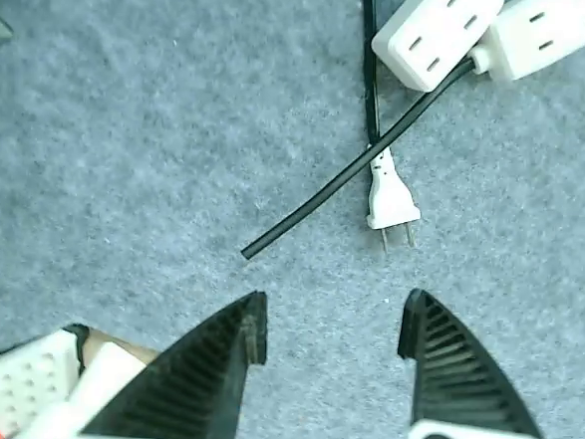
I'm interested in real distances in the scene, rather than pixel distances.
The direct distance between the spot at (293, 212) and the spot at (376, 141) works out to 0.049 m.
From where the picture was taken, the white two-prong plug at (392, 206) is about 0.205 m away.
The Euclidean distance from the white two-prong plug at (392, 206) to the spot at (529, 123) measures 0.079 m.
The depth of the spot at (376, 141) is 0.202 m.
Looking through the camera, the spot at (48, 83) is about 0.186 m away.
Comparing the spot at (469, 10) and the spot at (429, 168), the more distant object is the spot at (429, 168).
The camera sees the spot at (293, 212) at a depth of 0.205 m.
